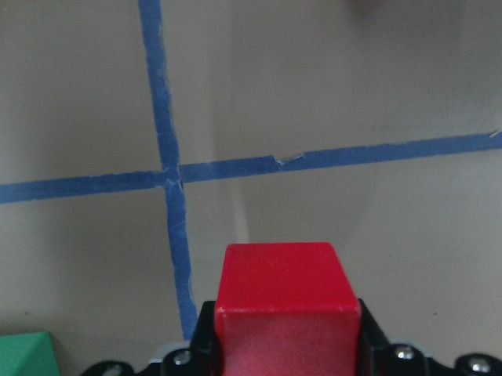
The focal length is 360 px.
in-plane offset from the gripper's centerline to the red block - 0.0 inches to the right, then 0.6 inches up
the red block camera range - 5.2 inches
